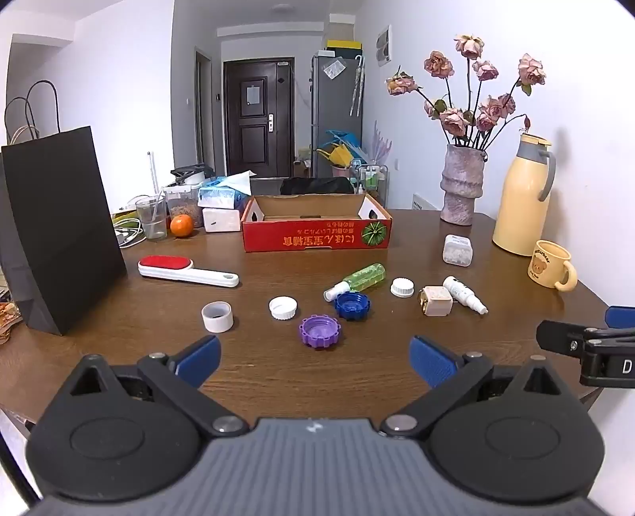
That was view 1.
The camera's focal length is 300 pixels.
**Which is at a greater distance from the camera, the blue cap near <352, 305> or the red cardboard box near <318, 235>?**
the red cardboard box

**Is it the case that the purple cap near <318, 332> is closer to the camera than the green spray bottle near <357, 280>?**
yep

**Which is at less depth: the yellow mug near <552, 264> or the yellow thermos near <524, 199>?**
the yellow mug

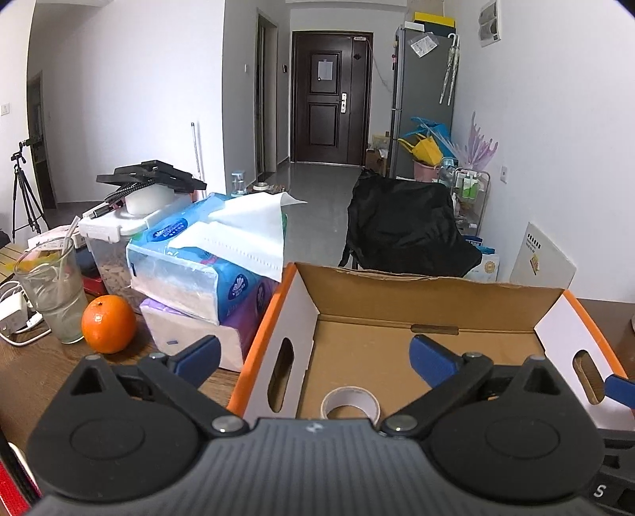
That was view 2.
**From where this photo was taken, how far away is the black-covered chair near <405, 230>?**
about 1326 millimeters

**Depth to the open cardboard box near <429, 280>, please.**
about 289 millimeters

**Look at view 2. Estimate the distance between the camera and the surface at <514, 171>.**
about 1293 millimeters

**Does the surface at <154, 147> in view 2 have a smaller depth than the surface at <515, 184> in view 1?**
nope

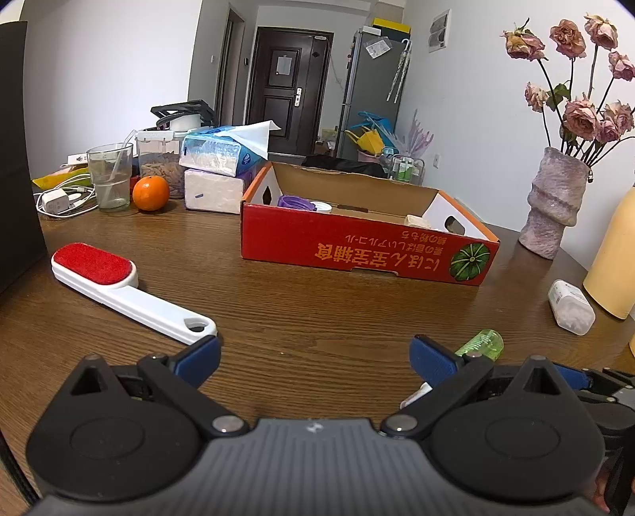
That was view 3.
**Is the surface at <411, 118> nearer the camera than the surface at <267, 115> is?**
yep

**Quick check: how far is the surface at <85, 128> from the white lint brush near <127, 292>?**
about 3344 millimeters

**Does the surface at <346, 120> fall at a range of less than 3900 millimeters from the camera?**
yep

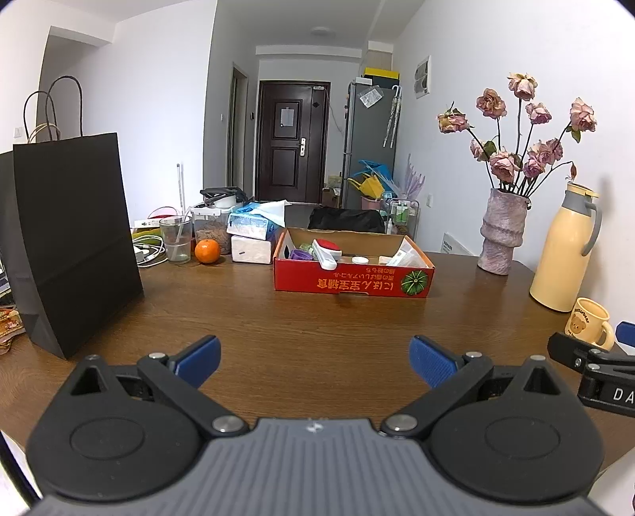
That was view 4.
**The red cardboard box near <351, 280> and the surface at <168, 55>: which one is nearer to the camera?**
the red cardboard box near <351, 280>

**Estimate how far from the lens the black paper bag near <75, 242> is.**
about 359 millimeters

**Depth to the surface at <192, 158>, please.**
about 2709 millimeters

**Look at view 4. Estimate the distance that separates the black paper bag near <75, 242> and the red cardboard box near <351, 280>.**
about 522 millimeters

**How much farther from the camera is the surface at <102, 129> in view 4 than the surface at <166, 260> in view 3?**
2172 millimeters

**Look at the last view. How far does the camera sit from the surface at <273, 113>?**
about 4536 millimeters

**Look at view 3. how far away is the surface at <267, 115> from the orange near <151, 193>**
about 4524 millimeters

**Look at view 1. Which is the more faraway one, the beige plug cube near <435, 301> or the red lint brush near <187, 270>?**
the red lint brush

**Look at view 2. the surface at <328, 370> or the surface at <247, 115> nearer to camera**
the surface at <328, 370>

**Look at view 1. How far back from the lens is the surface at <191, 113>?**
about 3083 millimeters

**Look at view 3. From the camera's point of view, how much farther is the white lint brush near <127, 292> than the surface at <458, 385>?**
about 159 millimeters

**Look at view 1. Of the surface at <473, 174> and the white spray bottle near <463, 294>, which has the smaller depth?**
the white spray bottle near <463, 294>

